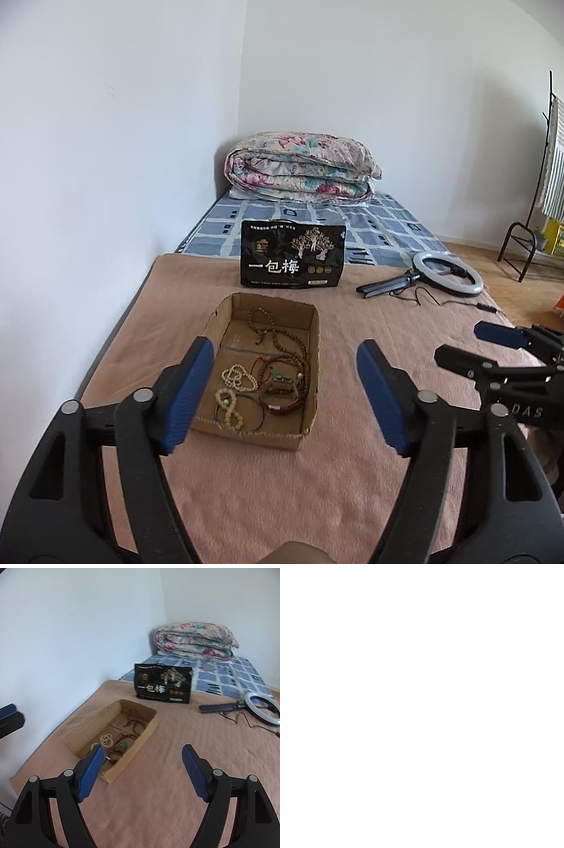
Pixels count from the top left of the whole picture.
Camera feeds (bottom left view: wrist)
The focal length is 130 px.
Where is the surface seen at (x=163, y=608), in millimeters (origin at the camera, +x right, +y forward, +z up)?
(272, 1216, 1173)

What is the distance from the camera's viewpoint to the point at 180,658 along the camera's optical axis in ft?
3.414

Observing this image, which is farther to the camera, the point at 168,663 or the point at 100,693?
the point at 168,663

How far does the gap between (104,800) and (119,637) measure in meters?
0.823

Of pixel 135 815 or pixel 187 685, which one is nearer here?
pixel 135 815

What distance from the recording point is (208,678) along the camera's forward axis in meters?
0.711

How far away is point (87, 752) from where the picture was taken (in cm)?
37.3

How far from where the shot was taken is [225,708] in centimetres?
44.3

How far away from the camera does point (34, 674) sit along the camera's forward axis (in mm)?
366

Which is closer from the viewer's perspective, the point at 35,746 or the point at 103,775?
the point at 103,775

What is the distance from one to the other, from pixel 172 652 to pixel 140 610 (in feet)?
1.507

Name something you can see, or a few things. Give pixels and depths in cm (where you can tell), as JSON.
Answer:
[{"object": "white bead bracelet", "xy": [106, 740]}, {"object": "shallow cardboard box", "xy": [131, 752], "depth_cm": 32.2}]

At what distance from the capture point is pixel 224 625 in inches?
40.43

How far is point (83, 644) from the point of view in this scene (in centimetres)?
53.4

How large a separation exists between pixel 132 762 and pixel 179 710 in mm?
268

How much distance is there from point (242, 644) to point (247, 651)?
0.096 metres

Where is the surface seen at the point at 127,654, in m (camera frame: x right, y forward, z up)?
(-0.086, 0.861, 0.368)

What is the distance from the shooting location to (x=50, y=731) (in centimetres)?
47.3
